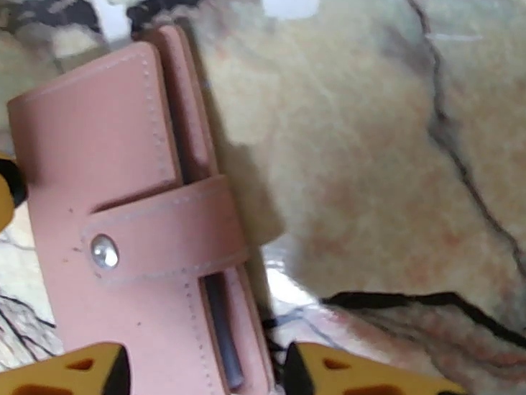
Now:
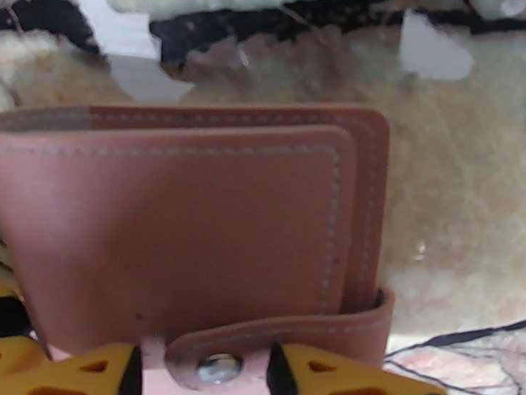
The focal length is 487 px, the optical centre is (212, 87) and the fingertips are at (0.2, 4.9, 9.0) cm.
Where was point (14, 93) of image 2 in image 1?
[60, 67]
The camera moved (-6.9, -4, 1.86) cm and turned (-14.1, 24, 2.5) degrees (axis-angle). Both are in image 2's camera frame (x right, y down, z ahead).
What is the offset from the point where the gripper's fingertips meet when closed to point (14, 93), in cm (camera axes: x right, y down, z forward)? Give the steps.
In image 1: (60, 67)
Lens distortion: small
Without the rotation = (60, 67) rotated by (14.1, -24, -2.5) degrees = (-237, -68)
Parallax in x = -237 - 14 = -251 px
Pixels from centre = -237 - 212 = -449 px
Depth = (focal length · move right - pixels from centre · move ahead) / parallax = (487 · (-6.9) - (-449) · 1.86) / (-251) = (-3360.3 - (-835.14)) / (-251) = -2525.16 / (-251) = 10.1 cm
Right of the camera ≈ -4.4 cm
Down from the camera ≈ 0.1 cm
Offset = (right, down, depth) - fingertips = (-4.4, 0.1, 10.1) - (0.2, 4.9, 9.0) = (-4.6, -4.8, 1.1) cm
Between the fingers? no
